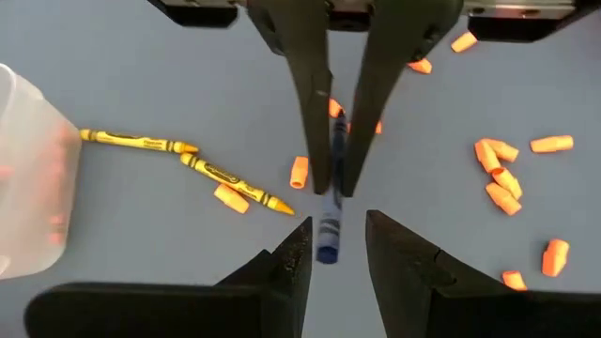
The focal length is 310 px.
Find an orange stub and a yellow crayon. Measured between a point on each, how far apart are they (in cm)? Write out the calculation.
Orange stub: pixel (556, 253), depth ≈ 20.5 cm
Yellow crayon: pixel (205, 168), depth ≈ 22.1 cm
Offset across the image ≈ 25.1 cm
Depth offset = 22.1 - 20.5 = 1.6 cm
Straight-line distance = √(offset across the image² + depth offset²) = √(25.1² + 1.6²) = 25.2 cm
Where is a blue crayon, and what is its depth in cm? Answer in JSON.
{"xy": [329, 234], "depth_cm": 11.4}
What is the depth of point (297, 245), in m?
0.075
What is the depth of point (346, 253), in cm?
21.2
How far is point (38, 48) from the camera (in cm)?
25.7
